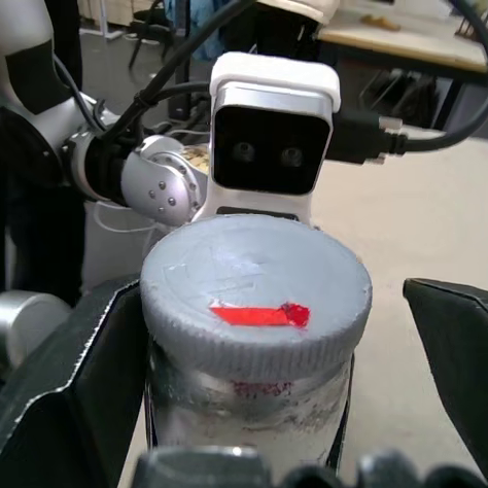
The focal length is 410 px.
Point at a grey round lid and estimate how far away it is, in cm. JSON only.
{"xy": [235, 259], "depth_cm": 8.3}
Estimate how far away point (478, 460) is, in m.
0.07
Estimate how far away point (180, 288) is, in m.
0.07
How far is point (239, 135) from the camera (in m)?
0.15
